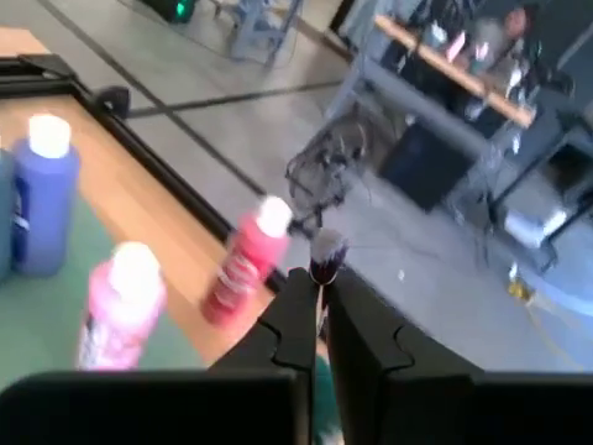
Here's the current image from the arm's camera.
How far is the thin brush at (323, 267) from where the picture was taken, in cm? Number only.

10.1

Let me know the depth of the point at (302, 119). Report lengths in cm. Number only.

300.6

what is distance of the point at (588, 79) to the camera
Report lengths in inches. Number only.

123.0

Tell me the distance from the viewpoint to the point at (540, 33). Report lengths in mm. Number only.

3182

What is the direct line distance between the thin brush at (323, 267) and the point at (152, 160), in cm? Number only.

52.4

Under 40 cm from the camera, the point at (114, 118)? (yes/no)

no

